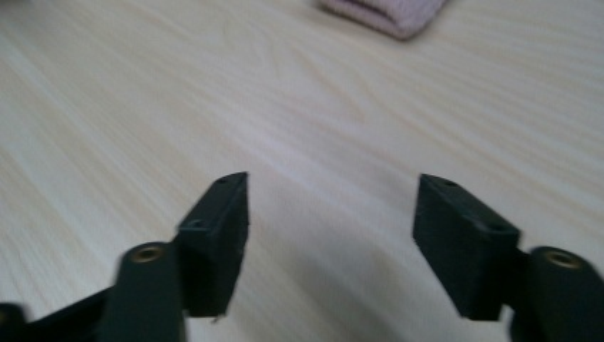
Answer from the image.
Operator: How far is it from pixel (43, 244) over to pixel (462, 120) in inches? Tell me briefly.
Robot: Around 8.2 inches, point to point.
Operator: Distance to pixel (542, 123) exceeds distance to pixel (469, 264) by how much in inches? Tell me briefly.
Robot: Just about 3.5 inches.
Operator: Between pixel (230, 278) and pixel (462, 120), which is further from where the shot was taken? Tell me briefly.
Robot: Pixel (462, 120), by depth.
Operator: As seen in the photo, which lies farther from the camera: pixel (368, 287) or pixel (262, 195)? Tell me briefly.
Robot: Probably pixel (262, 195).
Operator: Say the depth of pixel (43, 244). Answer in inches. Tell me briefly.
Robot: I'd say 5.4 inches.
